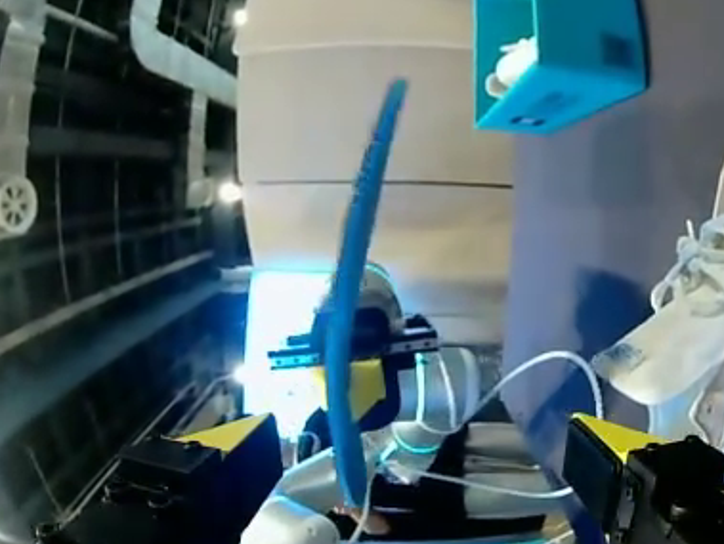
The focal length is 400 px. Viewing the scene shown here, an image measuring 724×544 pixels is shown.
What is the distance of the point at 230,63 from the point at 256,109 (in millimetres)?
6018

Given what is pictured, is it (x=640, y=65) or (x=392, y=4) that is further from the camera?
(x=392, y=4)

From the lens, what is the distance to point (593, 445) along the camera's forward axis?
3.35 inches

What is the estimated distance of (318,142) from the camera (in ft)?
6.251

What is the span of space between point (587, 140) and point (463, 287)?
1.658m

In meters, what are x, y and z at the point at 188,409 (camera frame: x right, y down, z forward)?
(-3.406, 2.572, 6.895)

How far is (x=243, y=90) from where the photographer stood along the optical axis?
5.993 ft

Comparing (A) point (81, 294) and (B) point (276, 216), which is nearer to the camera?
(B) point (276, 216)

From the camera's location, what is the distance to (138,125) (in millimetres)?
5308

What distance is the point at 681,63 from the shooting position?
265 millimetres

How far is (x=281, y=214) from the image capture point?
6.887ft

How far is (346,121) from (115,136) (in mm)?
4932

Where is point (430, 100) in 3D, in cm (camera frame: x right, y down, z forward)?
(30.2, -80.8, 174.5)

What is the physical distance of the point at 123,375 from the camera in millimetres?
5582

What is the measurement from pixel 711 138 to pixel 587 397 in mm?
403

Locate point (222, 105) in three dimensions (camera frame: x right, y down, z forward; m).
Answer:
(-2.678, -3.038, 6.727)

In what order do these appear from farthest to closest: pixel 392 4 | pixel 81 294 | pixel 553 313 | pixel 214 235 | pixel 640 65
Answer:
pixel 214 235, pixel 81 294, pixel 392 4, pixel 553 313, pixel 640 65

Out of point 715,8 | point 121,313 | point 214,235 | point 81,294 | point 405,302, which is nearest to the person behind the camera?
point 715,8

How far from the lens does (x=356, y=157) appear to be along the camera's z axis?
1.914 m

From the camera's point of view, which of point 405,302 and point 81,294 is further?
point 81,294

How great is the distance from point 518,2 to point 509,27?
6.7 cm

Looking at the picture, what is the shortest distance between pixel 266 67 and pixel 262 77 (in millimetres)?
51

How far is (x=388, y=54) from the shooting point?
5.489 feet
